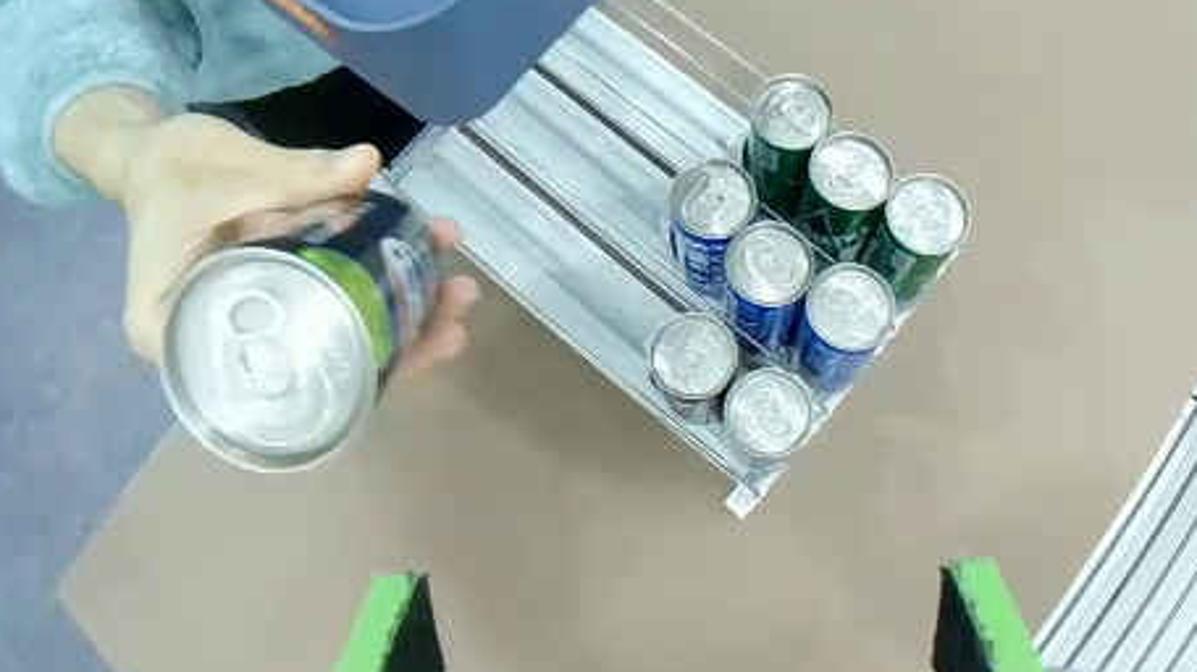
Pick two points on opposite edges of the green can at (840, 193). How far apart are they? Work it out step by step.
Physical size: about 4.4 cm
Endpoints: (809, 181), (877, 209)
Size in pixels = sqrt((877 - 809)^2 + (209 - 181)^2) = 74 px
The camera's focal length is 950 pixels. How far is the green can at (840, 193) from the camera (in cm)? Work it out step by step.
Depth = focal length * physical size / size in pixels = 950 * 4.4 / 74 = 56.5 cm
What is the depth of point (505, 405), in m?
0.67
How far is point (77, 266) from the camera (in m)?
1.64
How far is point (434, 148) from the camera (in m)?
0.72
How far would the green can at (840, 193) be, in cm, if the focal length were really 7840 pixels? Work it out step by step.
Depth = focal length * physical size / size in pixels = 7840 * 4.4 / 74 = 466.2 cm
